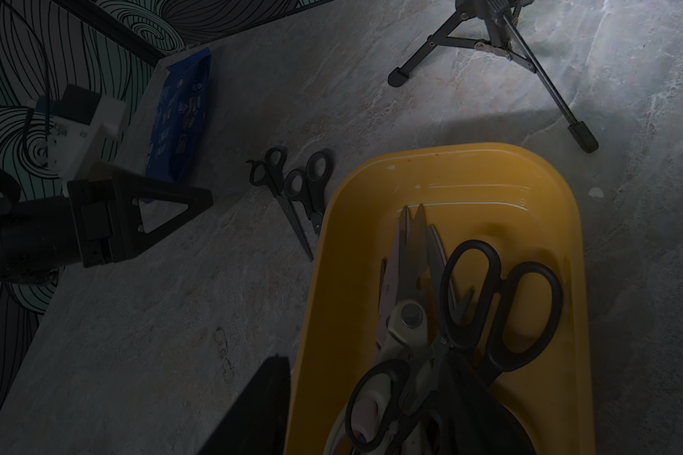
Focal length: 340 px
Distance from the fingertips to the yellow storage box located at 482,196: 18.5 cm.
